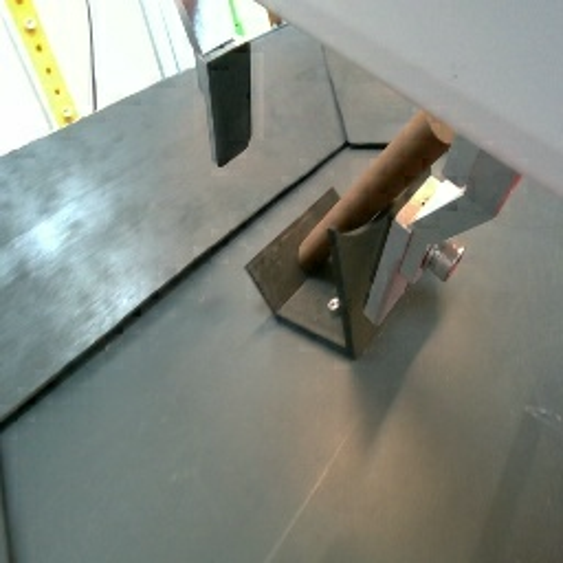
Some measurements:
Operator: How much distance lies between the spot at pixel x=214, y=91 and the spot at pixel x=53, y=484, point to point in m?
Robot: I'd say 0.228 m.
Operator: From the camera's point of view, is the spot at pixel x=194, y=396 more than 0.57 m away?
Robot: no
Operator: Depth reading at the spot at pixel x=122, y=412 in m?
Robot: I'd say 0.269 m.
